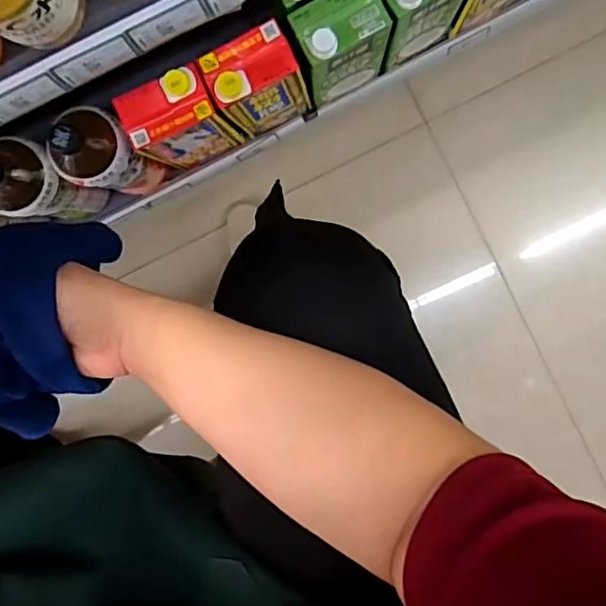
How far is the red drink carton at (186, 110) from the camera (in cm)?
65.3
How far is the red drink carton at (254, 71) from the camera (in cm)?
66.2
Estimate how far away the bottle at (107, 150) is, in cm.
65.3
